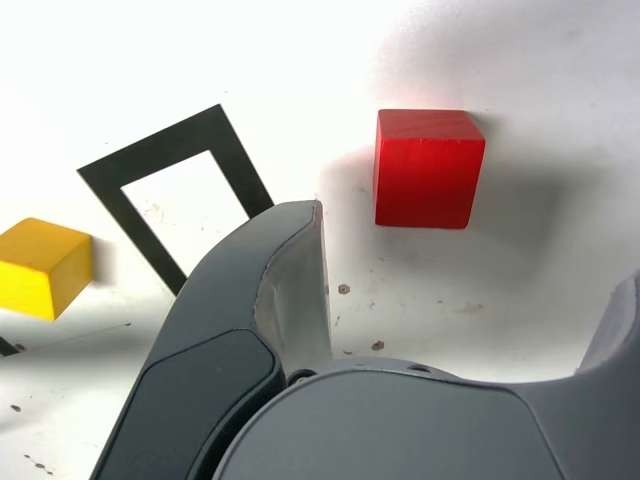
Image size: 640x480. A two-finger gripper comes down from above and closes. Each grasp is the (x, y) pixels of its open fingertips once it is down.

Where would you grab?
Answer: [[353, 155], [486, 159]]

